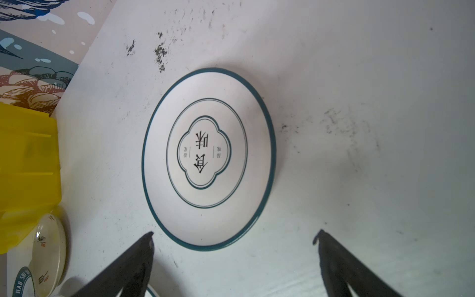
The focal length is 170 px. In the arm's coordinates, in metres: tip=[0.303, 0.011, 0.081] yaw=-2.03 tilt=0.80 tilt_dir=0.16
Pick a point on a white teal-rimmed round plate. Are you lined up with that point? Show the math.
White teal-rimmed round plate: pixel (208, 154)
Where the gripper would land if lowered straight down: (272, 215)
Error right in the image ≈ -0.074 m
Error up in the image ≈ 0.056 m
Image right, in the arm's axes = (cos(yaw), sin(yaw)) = (cos(-2.03), sin(-2.03)) = (-0.443, -0.896)
Image up, in the arm's axes = (-sin(yaw), cos(yaw)) = (0.896, -0.443)
Move = error right × image right + error up × image up = -0.074 × (-0.443, -0.896) + 0.056 × (0.896, -0.443) = (0.083, 0.041) m
New position = tip + move = (0.303, 0.011) + (0.083, 0.041) = (0.386, 0.052) m
Distance to move = √(0.083² + 0.041²) = 0.093 m
Lined up (within 0.02 m)? 0.093 ≥ 0.02, so no
